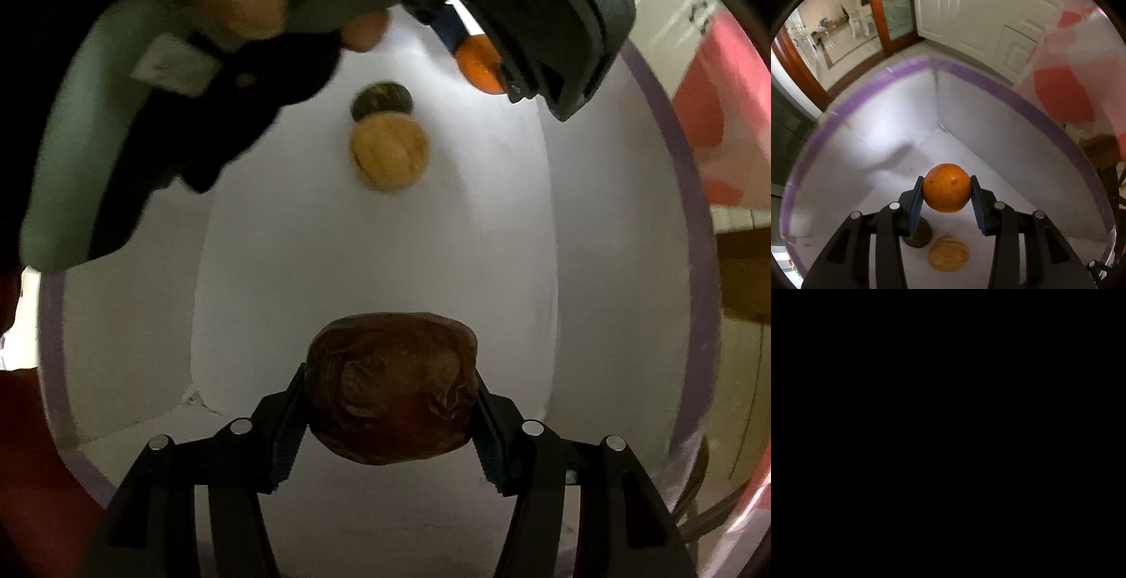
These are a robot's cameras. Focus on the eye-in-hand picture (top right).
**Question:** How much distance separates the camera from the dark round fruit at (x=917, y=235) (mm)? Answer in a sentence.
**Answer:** The estimated depth of the dark round fruit at (x=917, y=235) from the camera is 129 millimetres.

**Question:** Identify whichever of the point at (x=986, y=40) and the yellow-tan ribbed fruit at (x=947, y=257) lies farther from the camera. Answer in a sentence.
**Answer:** Between the yellow-tan ribbed fruit at (x=947, y=257) and the point at (x=986, y=40), the one that lies farther from the camera is the point at (x=986, y=40).

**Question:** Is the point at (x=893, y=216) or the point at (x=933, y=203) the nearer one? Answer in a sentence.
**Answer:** For the point at (x=893, y=216) versus the point at (x=933, y=203), closer to the camera is the point at (x=893, y=216).

